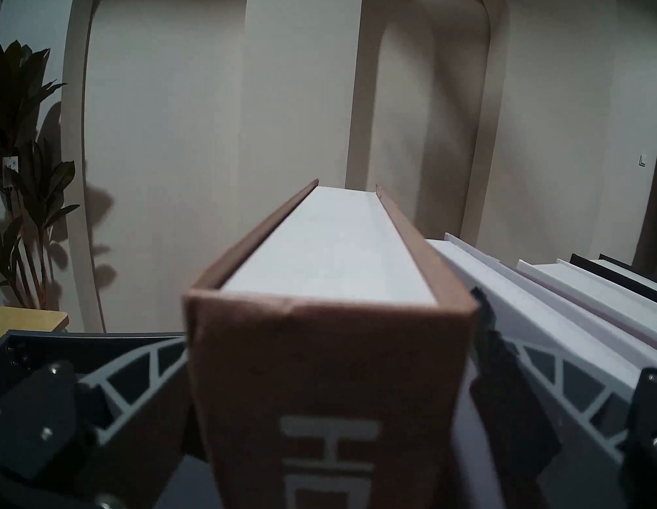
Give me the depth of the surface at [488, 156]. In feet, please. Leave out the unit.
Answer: 5.2
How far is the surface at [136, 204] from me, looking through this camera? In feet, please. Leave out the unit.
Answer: 5.1
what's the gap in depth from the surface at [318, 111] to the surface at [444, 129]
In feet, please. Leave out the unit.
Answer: 1.0
